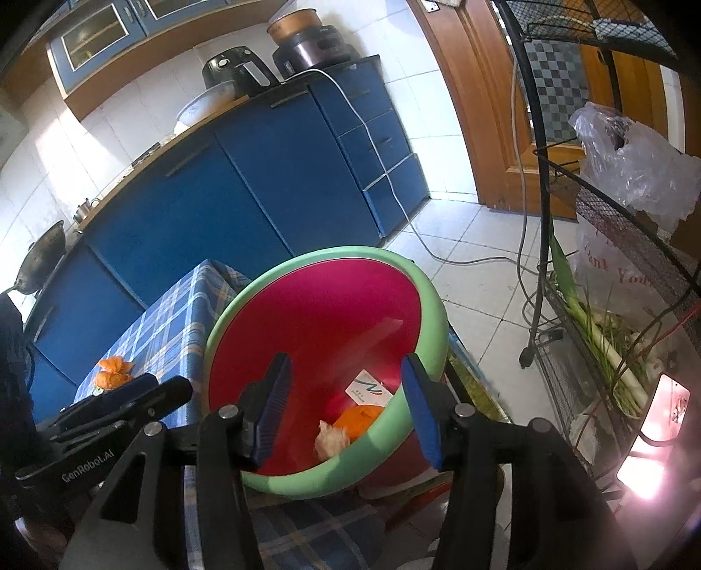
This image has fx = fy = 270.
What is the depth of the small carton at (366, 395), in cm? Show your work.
Real size ≈ 4.7 cm
Edge pixels: (358, 405), (378, 382)
Size in the image = √((378 − 358)² + (405 − 382)²) = 30 px
Distance from the camera = focal length × real size / size in the image = 270 × 4.7 / 30 = 42.3 cm
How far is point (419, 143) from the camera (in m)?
1.079
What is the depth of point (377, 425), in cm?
12.7
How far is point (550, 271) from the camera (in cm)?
39.4
